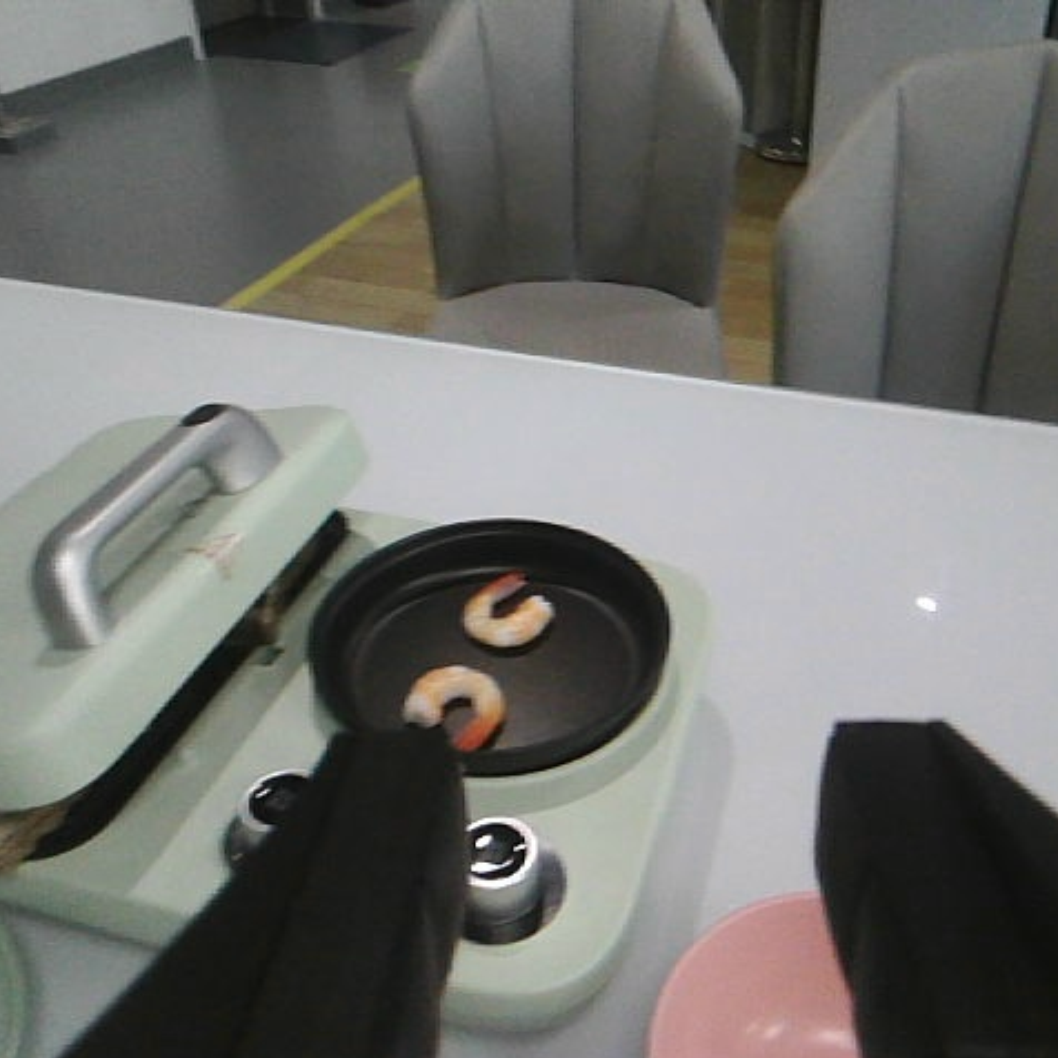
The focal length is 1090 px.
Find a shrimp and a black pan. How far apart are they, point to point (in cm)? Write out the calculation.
Shrimp: at (436, 687), depth ≈ 48.5 cm
Black pan: at (387, 627), depth ≈ 53.0 cm
Offset in the image plane ≈ 3.8 cm
Depth offset = 53.0 - 48.5 = 4.5 cm
Total distance = √(offset in the image plane² + depth offset²) = √(3.8² + 4.5²) = 5.9 cm
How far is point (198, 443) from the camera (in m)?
0.469
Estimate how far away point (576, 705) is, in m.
0.489
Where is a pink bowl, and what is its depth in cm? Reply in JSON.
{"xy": [752, 999], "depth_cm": 38.8}
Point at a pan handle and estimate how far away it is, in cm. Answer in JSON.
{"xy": [218, 438], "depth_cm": 47.8}
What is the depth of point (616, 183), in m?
1.716
